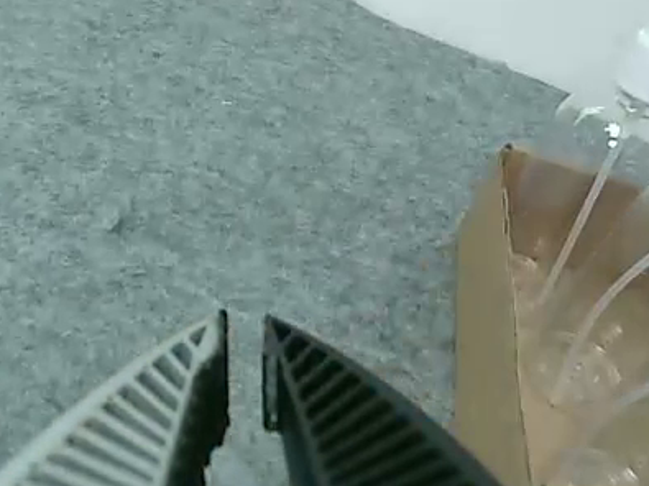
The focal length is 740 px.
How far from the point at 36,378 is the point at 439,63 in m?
0.320

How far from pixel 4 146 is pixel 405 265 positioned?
0.611 feet

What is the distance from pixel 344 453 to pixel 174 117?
0.297 meters

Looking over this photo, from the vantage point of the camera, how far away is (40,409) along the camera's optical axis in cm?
24.3

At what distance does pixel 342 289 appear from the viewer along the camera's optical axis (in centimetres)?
31.8

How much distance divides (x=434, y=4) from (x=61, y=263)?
0.350m

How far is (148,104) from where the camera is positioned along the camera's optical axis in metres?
0.369

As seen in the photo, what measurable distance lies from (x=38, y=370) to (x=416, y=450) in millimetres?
193

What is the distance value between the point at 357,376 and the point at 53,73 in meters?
0.313

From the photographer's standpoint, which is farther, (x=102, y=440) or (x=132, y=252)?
(x=132, y=252)

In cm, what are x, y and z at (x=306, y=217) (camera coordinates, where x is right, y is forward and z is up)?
(-0.8, 34.4, 1.2)

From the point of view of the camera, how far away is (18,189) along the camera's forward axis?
0.307 m

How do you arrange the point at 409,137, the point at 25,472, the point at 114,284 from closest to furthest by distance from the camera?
the point at 25,472 < the point at 114,284 < the point at 409,137

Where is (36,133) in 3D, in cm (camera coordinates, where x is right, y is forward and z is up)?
(-13.0, 33.4, 5.0)

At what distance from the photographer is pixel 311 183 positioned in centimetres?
36.2

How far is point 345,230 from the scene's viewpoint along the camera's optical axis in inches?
13.61

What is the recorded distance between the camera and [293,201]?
348 millimetres

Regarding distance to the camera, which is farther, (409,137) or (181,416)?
(409,137)

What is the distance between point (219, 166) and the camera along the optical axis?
0.351m

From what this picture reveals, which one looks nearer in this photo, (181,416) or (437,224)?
(181,416)

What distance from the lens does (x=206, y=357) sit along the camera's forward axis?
4.66 inches

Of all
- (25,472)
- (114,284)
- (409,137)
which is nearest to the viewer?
(25,472)

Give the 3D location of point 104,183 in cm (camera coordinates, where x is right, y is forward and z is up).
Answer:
(-9.6, 32.2, 2.6)
